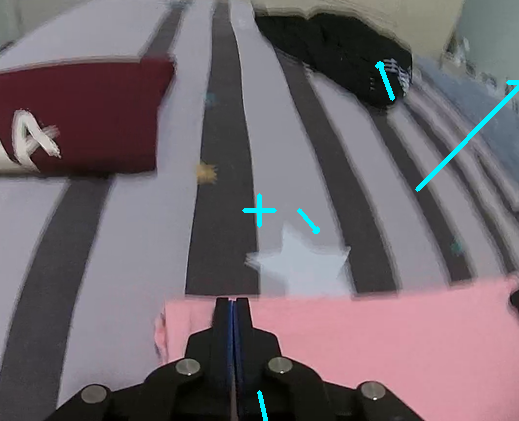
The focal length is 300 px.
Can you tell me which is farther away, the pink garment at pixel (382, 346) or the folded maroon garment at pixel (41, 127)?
folded maroon garment

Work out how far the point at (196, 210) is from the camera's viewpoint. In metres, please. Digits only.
0.195

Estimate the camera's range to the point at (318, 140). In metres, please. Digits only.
0.292

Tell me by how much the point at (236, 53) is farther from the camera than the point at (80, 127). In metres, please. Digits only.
0.212

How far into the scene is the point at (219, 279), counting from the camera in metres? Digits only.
0.166

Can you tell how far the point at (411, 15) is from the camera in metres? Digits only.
1.252

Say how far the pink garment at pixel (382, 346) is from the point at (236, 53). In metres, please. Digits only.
0.425

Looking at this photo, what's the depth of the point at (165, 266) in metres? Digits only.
0.164

